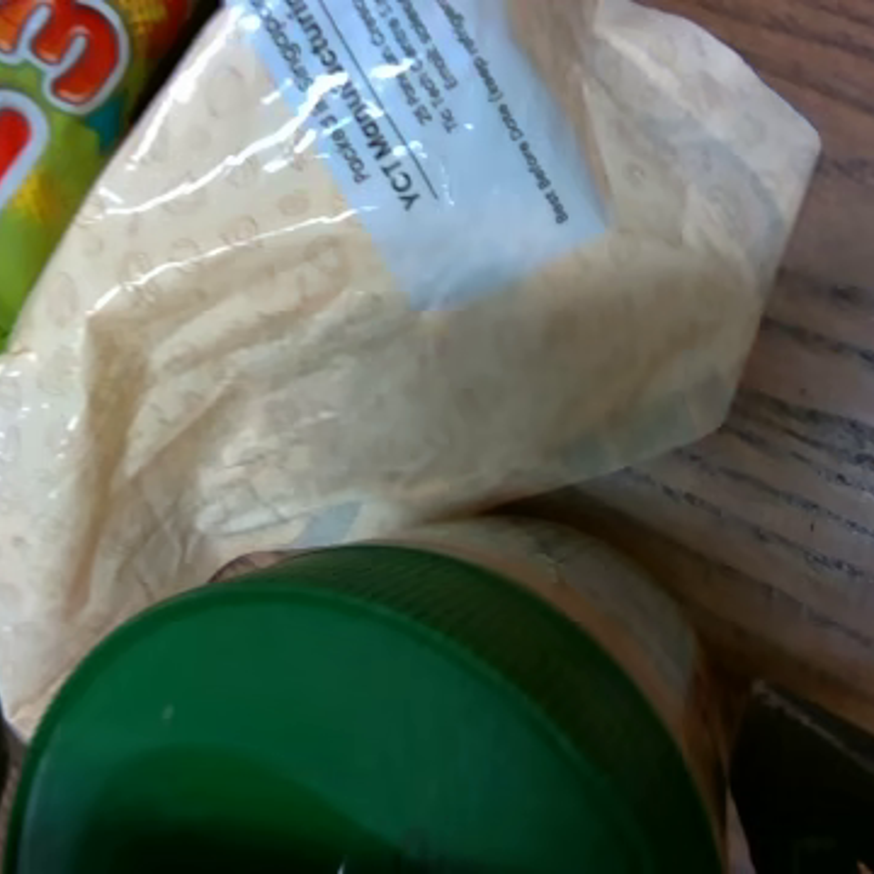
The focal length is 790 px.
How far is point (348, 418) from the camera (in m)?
0.127
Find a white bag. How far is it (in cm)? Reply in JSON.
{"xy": [396, 304], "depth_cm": 11.1}
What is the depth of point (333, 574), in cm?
7.1
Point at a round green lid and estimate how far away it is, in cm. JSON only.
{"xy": [353, 714], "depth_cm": 6.2}
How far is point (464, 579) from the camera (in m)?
0.076
